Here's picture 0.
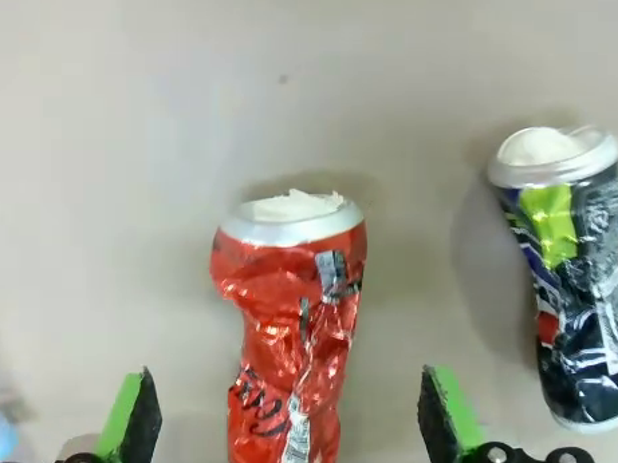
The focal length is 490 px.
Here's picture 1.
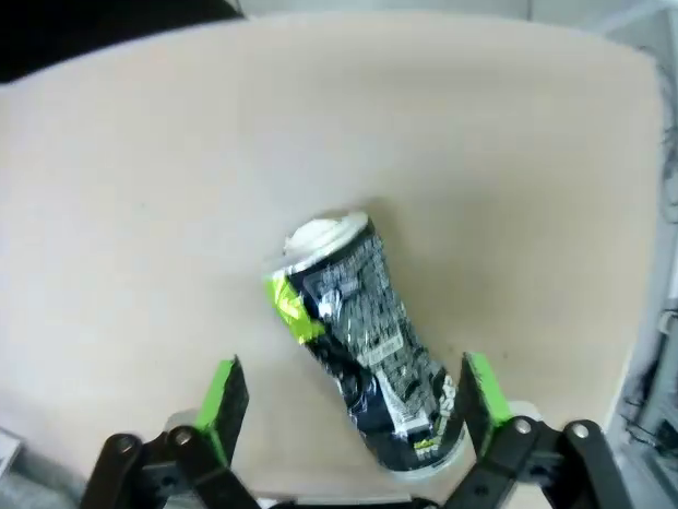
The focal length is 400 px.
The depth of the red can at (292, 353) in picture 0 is 0.179 meters.
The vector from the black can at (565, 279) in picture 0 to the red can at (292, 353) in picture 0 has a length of 0.109 meters.
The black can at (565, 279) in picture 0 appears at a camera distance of 0.169 meters.
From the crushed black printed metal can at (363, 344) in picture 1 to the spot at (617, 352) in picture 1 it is 0.173 meters.
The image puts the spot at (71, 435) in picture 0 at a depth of 0.245 meters.
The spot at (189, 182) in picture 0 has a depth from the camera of 0.200 meters.
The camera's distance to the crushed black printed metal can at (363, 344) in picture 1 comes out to 0.169 meters.
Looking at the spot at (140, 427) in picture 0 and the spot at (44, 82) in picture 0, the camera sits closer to the spot at (140, 427) in picture 0.
